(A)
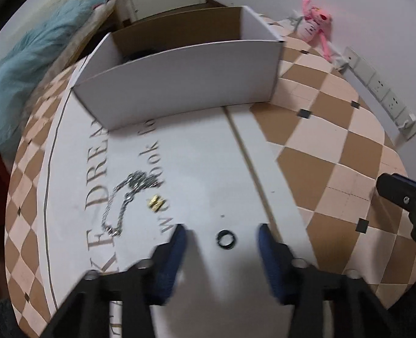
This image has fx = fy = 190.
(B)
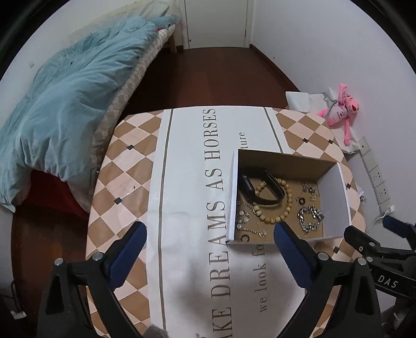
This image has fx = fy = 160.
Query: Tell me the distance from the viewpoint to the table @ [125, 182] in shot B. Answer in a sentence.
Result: The distance between the lens and the table @ [125, 182] in shot B is 10.6 inches.
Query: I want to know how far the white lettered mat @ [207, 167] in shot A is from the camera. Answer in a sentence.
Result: The estimated depth of the white lettered mat @ [207, 167] in shot A from the camera is 5.9 inches.
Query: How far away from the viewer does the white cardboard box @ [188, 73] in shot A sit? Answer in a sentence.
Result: The white cardboard box @ [188, 73] in shot A appears at a camera distance of 5.4 inches.
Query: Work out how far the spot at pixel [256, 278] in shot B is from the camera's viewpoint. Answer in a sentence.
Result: Relative to the camera, the spot at pixel [256, 278] in shot B sits at a depth of 7.6 inches.
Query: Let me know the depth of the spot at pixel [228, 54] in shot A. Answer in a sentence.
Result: The camera's distance to the spot at pixel [228, 54] in shot A comes out to 4.9 inches.
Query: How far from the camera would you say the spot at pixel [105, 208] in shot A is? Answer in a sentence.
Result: The spot at pixel [105, 208] in shot A has a depth from the camera of 5.7 inches.
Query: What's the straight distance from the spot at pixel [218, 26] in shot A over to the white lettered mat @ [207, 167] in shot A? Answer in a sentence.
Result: The 3D distance between the spot at pixel [218, 26] in shot A and the white lettered mat @ [207, 167] in shot A comes to 7.5 inches.
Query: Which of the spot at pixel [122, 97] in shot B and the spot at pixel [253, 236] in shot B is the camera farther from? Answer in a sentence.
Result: Between the spot at pixel [122, 97] in shot B and the spot at pixel [253, 236] in shot B, the one lying at greater depth is the spot at pixel [122, 97] in shot B.
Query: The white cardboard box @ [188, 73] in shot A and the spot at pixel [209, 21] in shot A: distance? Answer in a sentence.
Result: The estimated distance from the spot at pixel [209, 21] in shot A to the white cardboard box @ [188, 73] in shot A is 4.8 inches.
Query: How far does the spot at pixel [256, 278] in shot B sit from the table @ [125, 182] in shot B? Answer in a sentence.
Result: distance from the table @ [125, 182] in shot B to the spot at pixel [256, 278] in shot B is roughly 10.9 inches
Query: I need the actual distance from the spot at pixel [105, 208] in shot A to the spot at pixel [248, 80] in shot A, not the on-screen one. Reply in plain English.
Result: Straight-line distance, the spot at pixel [105, 208] in shot A to the spot at pixel [248, 80] in shot A: 6.6 inches.
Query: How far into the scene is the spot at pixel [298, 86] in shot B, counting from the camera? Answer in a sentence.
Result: Seen from the camera, the spot at pixel [298, 86] in shot B lies at a depth of 40.2 inches.
